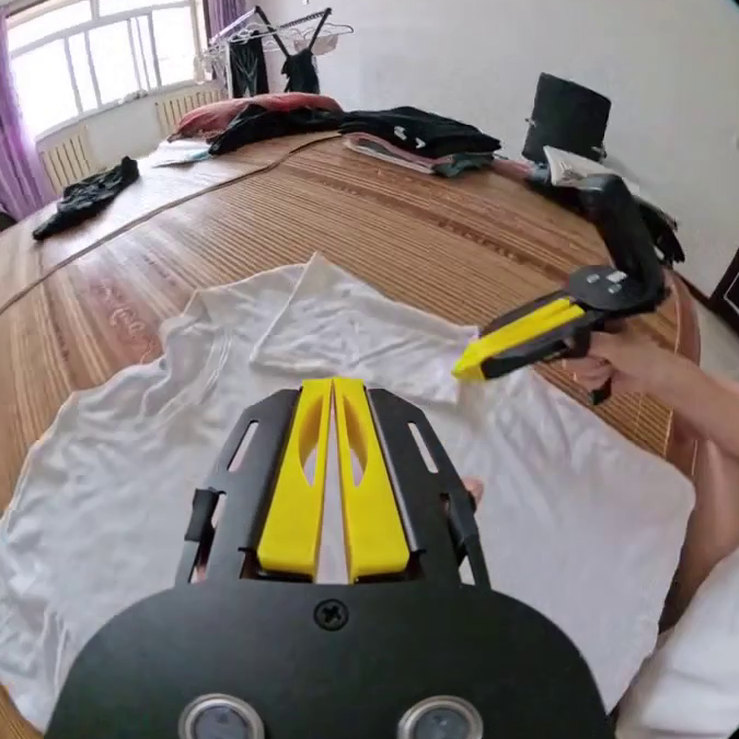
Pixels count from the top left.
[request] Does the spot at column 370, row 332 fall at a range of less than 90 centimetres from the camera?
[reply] Yes
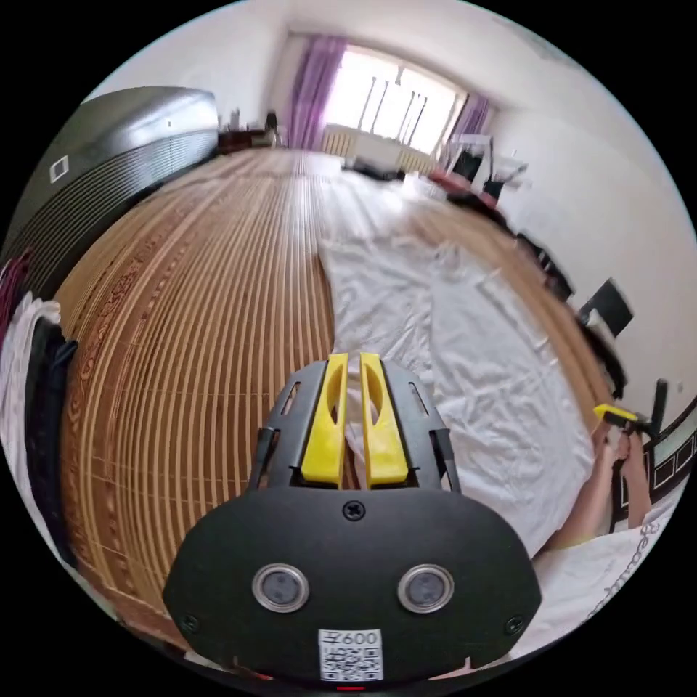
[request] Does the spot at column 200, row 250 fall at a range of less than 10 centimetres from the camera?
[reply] No
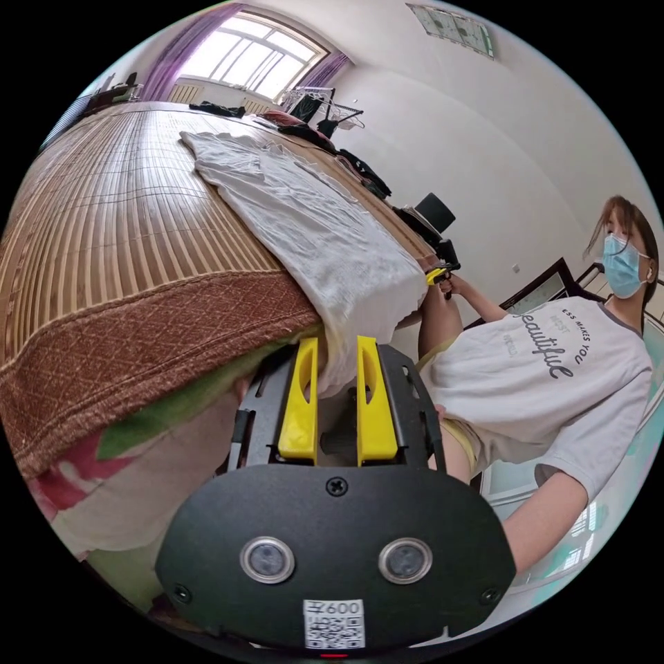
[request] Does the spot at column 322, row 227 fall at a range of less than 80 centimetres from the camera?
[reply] Yes
